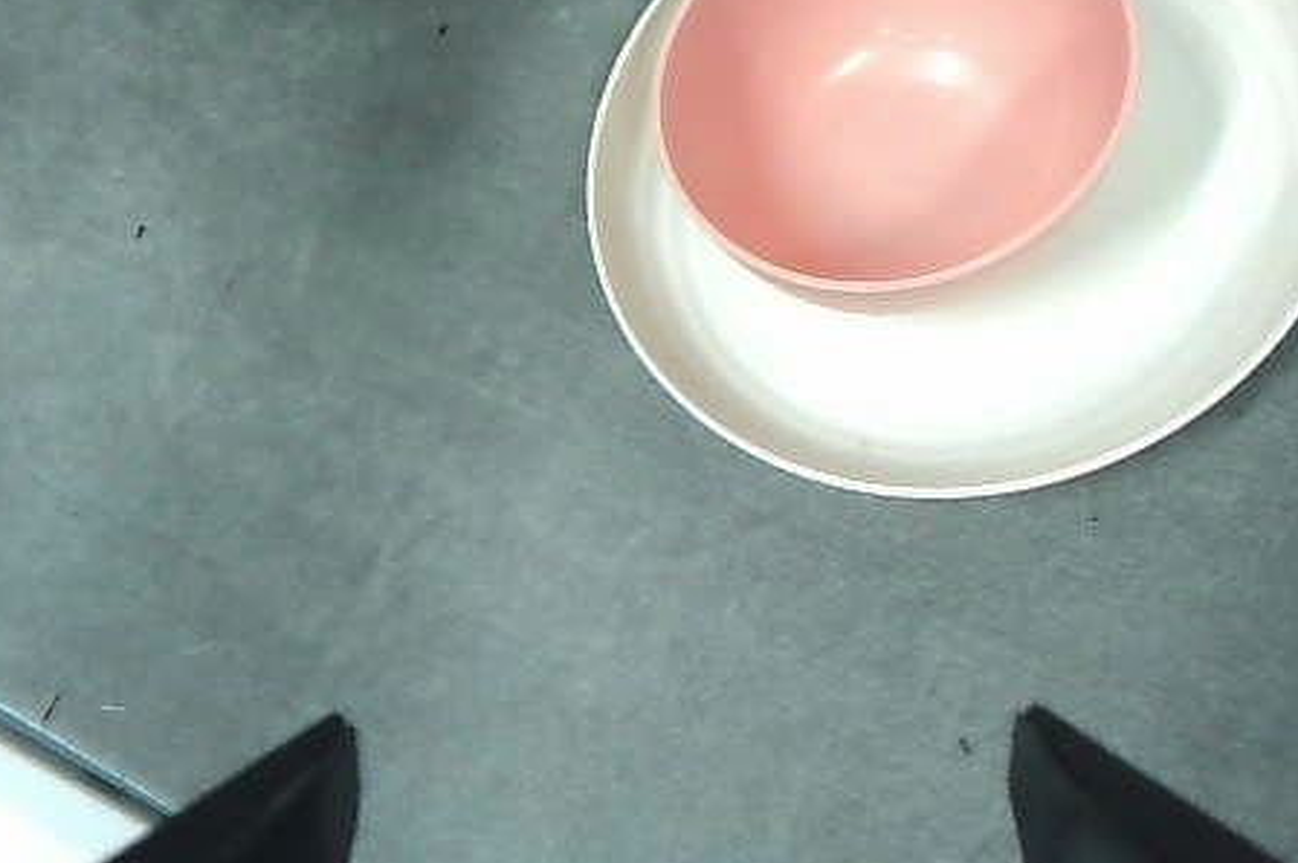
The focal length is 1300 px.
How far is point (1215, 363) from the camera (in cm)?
33.6
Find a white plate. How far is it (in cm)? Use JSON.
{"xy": [1021, 375], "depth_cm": 35.7}
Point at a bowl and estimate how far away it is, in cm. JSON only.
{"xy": [899, 68], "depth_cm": 39.8}
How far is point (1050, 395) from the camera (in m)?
0.352
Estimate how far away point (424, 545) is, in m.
0.389
